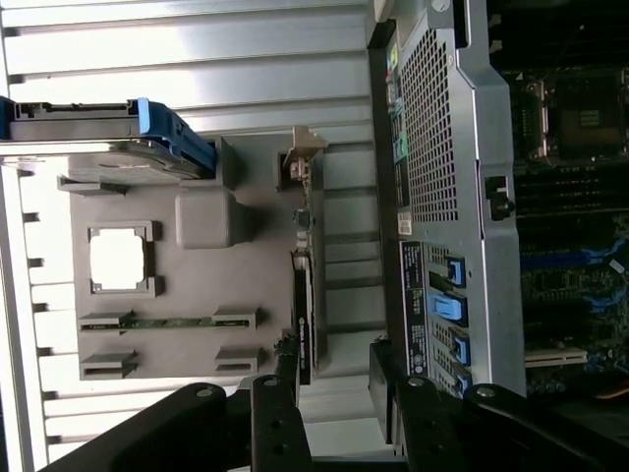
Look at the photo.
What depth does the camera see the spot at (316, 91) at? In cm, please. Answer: Roughly 33.6 cm from the viewpoint.
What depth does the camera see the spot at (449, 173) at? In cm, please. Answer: Roughly 20.9 cm from the viewpoint.
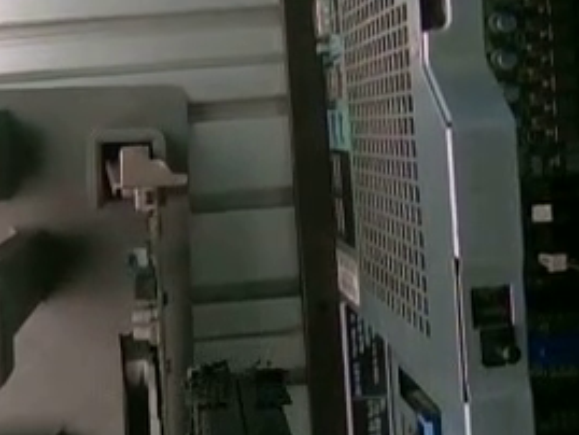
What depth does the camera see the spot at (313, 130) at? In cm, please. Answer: Roughly 35.6 cm from the viewpoint.
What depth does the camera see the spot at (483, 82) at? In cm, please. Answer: Roughly 21.7 cm from the viewpoint.
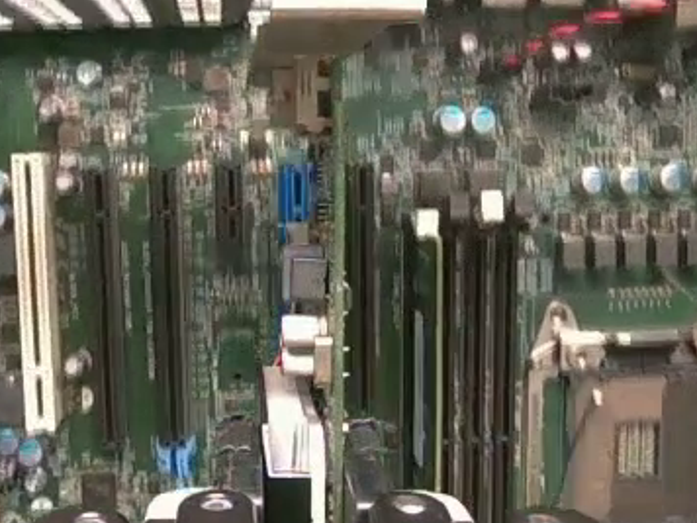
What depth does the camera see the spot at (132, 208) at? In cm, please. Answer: Roughly 24.0 cm from the viewpoint.
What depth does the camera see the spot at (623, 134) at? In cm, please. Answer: Roughly 26.3 cm from the viewpoint.
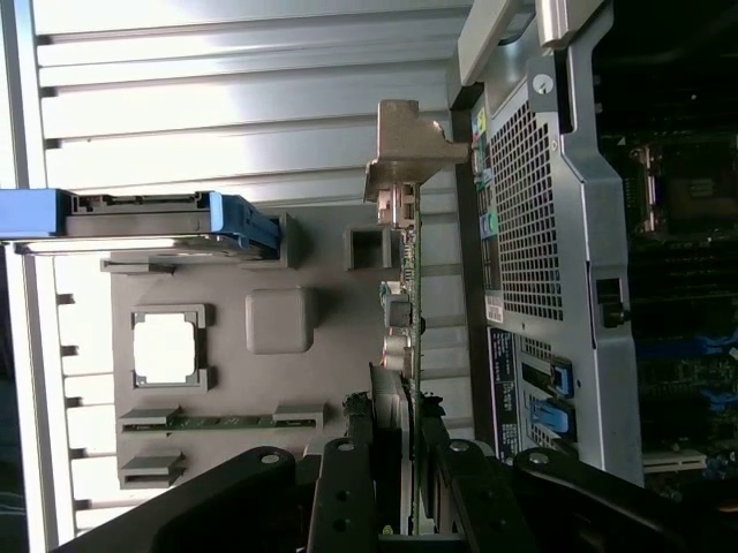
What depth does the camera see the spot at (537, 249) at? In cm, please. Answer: Roughly 23.1 cm from the viewpoint.
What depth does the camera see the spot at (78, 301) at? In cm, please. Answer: Roughly 34.7 cm from the viewpoint.
